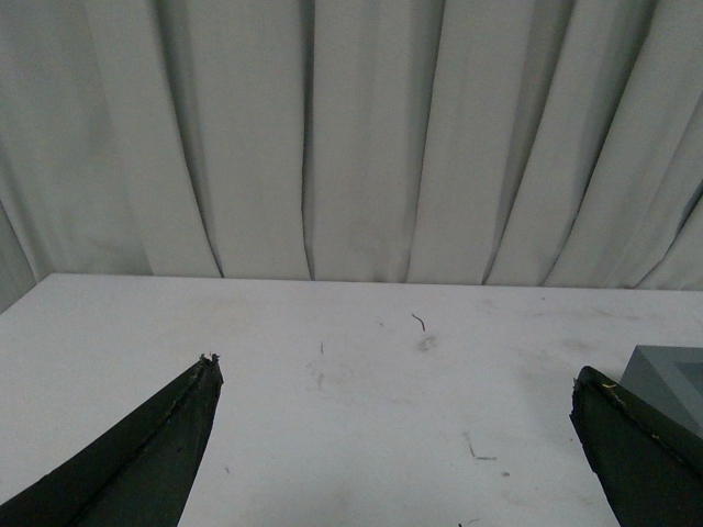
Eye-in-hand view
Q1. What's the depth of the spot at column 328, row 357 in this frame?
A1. 19.2 inches

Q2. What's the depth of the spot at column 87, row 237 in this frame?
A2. 22.9 inches

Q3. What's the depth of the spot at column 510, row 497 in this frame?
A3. 13.9 inches

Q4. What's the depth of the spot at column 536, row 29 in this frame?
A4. 16.9 inches

